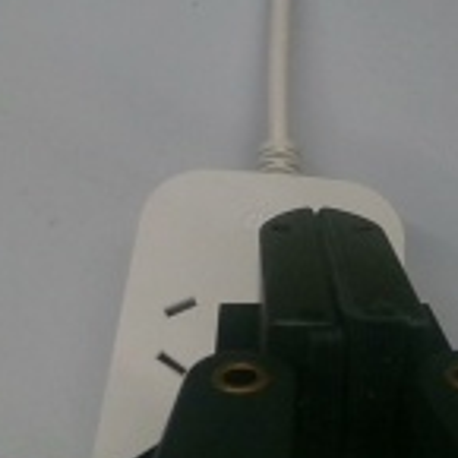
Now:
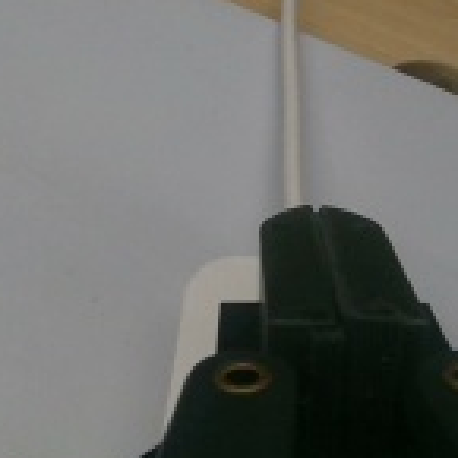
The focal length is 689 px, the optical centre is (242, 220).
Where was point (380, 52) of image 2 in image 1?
out of view
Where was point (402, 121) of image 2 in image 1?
[414, 10]
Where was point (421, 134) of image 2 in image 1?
[436, 25]
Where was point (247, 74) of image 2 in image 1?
out of view
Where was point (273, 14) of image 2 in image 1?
out of view
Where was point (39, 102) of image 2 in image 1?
out of view
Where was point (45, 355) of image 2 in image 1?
out of view
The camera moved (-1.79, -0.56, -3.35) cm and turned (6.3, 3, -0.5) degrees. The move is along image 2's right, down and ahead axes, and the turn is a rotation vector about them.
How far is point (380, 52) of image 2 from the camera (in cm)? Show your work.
Match in image 1: out of view, so can't triangulate
Depth by eye ≈ 32.9 cm
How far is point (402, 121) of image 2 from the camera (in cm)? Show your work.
Match in image 1: (414, 10)
Lens distortion: small
With the camera's turn undone = (414, 10) rotated by (-6.3, -3, 0.5) degrees = (374, 94)
Parallax in x = 374 - 402 = -28 px
Pixels from centre = 374 - 242 = 132 px
Depth = (focal length · move right - pixels from centre · move ahead) / parallax = (689 · (-1.79) - 132 · (-3.35)) / (-28) = (-1233.31 - (-442.2)) / (-28) = -791.11 / (-28) = 28.3 cm
